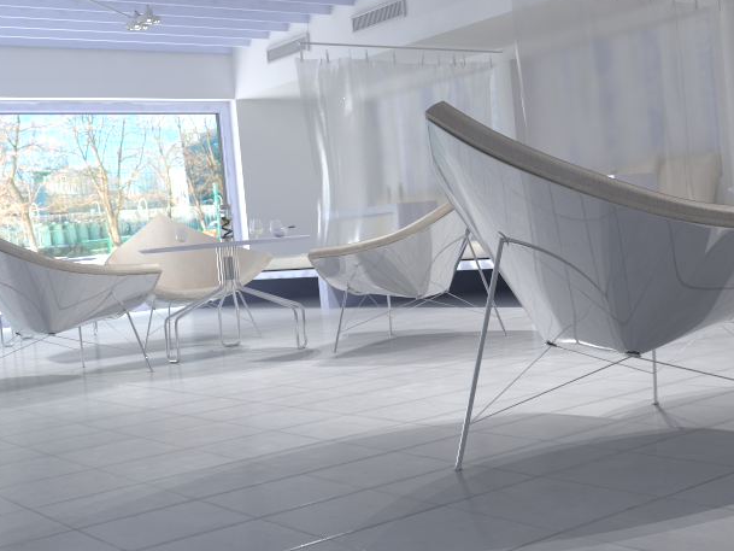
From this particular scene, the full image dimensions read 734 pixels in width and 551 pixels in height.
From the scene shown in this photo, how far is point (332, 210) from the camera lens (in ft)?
26.0

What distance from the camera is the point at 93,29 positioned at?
9098 mm

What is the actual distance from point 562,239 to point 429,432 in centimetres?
77

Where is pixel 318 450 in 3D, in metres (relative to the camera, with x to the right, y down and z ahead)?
(-0.11, 0.42, 2.55)

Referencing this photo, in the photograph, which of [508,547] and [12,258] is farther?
[12,258]

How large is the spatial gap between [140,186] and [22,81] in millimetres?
2679

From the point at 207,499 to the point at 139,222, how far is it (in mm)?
10135

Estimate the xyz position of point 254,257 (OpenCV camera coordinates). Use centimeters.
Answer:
(-64, -10, 611)

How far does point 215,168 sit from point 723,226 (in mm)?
10980

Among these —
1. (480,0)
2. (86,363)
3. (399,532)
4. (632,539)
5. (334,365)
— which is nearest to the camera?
(632,539)

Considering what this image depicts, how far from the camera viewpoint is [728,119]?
7238 mm

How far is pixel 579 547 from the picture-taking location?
63.0 inches

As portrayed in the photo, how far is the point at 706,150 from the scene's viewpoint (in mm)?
7092

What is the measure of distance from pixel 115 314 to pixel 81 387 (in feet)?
1.59

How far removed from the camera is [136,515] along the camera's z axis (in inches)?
81.8

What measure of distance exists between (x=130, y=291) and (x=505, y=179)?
2824 millimetres

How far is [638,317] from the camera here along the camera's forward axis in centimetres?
207

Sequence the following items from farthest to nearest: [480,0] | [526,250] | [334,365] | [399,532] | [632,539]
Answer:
[480,0], [334,365], [526,250], [399,532], [632,539]

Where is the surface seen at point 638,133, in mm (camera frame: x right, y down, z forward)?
(1714, -899, 6699)

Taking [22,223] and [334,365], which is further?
[22,223]

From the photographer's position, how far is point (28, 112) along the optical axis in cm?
965

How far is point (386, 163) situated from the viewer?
8.27 metres

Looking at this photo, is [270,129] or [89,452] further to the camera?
[270,129]
